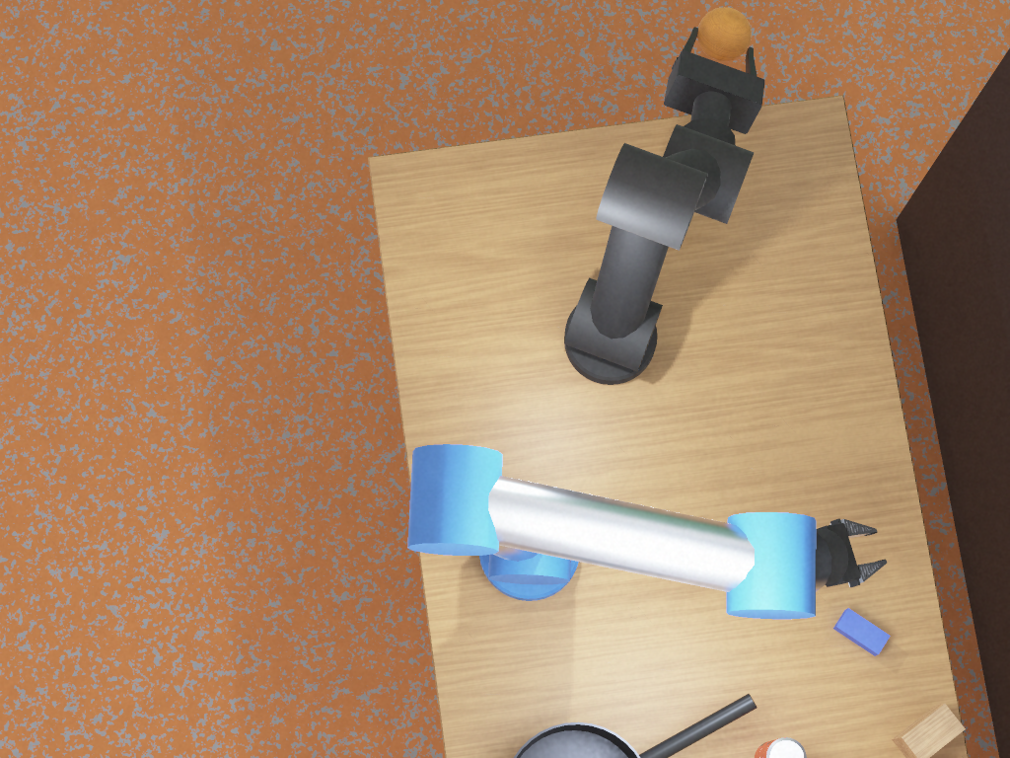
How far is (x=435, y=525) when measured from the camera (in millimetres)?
2243

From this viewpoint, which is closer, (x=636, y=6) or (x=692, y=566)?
(x=692, y=566)

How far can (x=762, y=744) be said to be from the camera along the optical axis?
2.62 meters

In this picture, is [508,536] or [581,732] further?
[581,732]

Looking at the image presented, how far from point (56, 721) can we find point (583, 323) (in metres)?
1.36

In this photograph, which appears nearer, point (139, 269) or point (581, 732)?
point (581, 732)

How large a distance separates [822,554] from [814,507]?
362 mm

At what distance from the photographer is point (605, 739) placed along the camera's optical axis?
8.666 feet

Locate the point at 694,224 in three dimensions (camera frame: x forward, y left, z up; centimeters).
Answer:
(281.2, -28.0, 22.7)

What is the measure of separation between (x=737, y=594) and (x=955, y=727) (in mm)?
474

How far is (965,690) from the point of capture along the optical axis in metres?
3.40

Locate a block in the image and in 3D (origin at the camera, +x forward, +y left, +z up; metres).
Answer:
(928, 732), at (2.582, -0.573, -0.478)

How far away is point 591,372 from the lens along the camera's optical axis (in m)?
2.73

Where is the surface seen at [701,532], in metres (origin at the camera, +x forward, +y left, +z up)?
(2.305, -0.238, -0.185)

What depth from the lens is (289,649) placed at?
3415 millimetres

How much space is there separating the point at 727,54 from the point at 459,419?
64.7 cm

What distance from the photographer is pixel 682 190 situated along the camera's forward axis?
231.2 cm

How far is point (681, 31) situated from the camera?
144.89 inches
